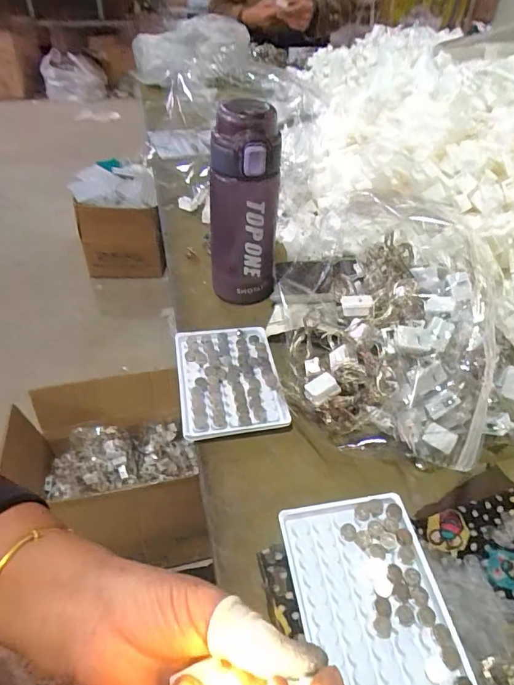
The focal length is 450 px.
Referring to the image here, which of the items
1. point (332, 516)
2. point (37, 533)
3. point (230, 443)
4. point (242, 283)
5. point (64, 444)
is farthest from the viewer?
point (64, 444)

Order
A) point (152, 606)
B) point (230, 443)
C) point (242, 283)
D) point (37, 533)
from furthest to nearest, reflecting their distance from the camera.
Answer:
point (242, 283)
point (230, 443)
point (37, 533)
point (152, 606)

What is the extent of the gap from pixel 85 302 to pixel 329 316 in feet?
4.379

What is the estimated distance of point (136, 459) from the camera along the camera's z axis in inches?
37.64

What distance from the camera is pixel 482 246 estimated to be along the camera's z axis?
0.513 metres

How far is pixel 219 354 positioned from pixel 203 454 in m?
0.106

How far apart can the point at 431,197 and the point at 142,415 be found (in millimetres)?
759

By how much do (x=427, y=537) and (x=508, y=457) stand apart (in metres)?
0.126

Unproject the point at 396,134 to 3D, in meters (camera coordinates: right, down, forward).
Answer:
(0.179, -0.267, 0.580)

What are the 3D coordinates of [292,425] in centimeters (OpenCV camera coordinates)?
(3.2, 7.4, 40.2)

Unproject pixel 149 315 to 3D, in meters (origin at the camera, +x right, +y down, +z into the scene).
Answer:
(-0.376, -0.096, 1.579)

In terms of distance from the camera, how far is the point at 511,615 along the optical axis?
0.296m

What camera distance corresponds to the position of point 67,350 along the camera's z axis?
1520mm

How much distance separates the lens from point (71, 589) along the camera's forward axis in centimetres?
23.9

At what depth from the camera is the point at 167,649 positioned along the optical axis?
0.221 metres

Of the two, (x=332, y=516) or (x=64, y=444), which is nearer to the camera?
(x=332, y=516)

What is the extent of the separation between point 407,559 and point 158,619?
0.178 meters

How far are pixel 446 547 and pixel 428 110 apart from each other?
49.4cm

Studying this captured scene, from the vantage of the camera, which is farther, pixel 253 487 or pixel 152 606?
pixel 253 487

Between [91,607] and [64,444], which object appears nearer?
[91,607]

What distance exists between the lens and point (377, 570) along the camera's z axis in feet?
1.015

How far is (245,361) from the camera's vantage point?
44.6cm

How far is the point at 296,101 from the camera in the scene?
1.888 ft
